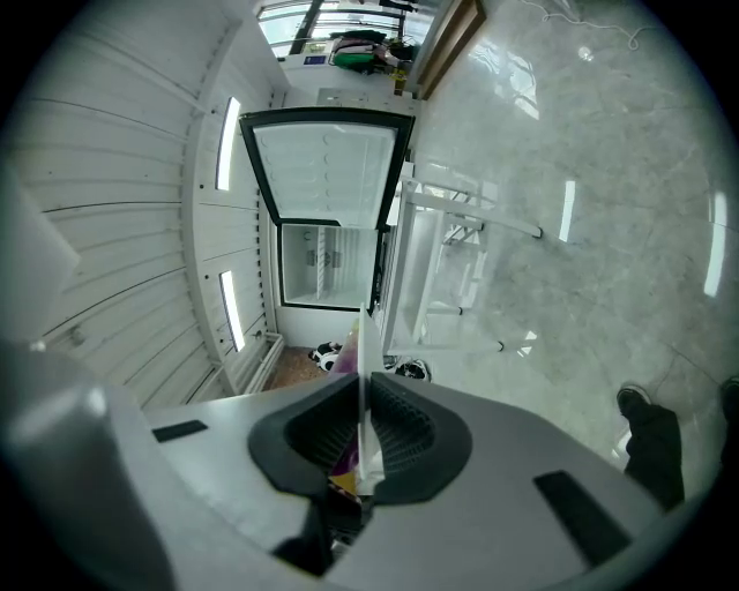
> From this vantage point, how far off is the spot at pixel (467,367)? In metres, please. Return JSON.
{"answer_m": 1.21}
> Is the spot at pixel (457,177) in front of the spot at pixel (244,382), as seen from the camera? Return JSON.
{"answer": true}
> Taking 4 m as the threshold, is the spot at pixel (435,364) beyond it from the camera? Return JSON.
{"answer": false}
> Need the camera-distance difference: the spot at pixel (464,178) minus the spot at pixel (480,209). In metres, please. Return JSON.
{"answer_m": 0.72}
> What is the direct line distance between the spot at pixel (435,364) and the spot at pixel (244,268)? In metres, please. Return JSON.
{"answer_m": 3.37}
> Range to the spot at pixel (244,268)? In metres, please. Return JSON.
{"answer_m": 2.77}
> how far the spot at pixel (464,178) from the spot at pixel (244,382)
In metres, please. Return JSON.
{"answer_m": 4.40}
